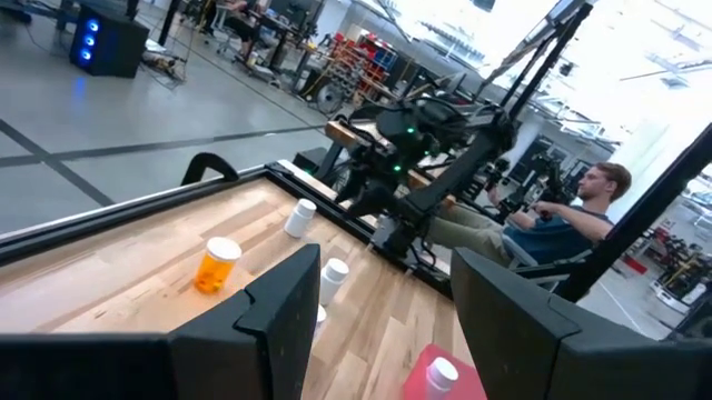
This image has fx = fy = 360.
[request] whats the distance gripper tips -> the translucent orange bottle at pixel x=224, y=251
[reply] 16 inches
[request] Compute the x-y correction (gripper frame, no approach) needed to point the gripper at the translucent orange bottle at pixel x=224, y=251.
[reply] 7 inches to the left / 6 inches down
